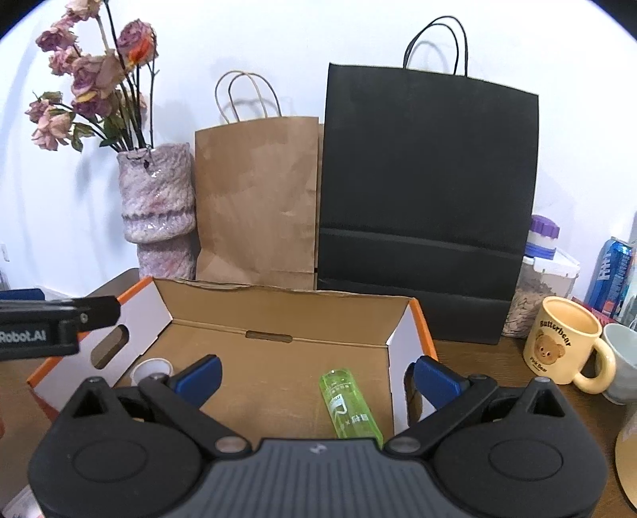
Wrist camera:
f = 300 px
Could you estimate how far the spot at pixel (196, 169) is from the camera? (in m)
0.419 m
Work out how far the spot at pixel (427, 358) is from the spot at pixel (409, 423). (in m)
0.115 m
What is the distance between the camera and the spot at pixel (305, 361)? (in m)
0.323 m
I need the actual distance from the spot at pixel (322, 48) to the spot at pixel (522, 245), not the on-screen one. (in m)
0.390 m
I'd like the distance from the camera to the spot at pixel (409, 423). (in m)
0.213 m
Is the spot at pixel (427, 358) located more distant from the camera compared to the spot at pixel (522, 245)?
no
